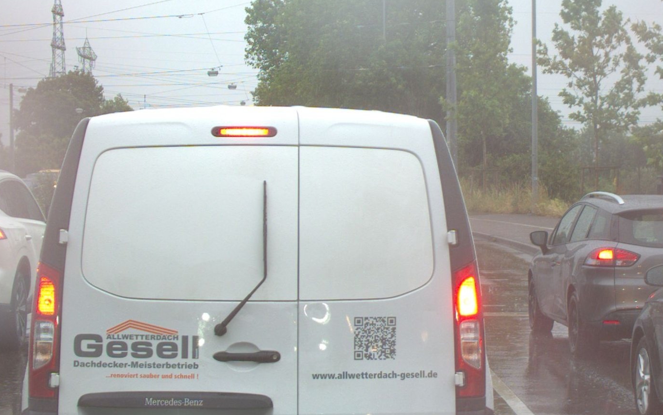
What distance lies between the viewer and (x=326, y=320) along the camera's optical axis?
579 centimetres

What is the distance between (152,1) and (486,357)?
1.73 metres

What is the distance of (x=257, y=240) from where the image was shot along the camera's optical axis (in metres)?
5.79

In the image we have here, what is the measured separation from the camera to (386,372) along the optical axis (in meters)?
5.79

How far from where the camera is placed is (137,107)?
228 inches

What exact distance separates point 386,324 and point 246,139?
0.82 m

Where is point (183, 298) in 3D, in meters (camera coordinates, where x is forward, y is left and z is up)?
(5.78, 0.52, -0.32)

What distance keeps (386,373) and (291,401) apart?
351 mm

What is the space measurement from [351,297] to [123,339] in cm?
82

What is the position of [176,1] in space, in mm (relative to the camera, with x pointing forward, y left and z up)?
(5808, 547, 720)

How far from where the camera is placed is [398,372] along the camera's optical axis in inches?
228

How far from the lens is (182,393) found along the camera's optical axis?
227 inches

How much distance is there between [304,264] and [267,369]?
39 cm

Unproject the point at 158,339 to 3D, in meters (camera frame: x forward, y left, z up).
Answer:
(5.79, 0.61, -0.46)

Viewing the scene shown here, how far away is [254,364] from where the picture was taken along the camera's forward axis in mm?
5787

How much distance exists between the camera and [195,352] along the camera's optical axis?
5765 millimetres

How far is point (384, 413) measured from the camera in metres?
5.77

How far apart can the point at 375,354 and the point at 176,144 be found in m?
1.02
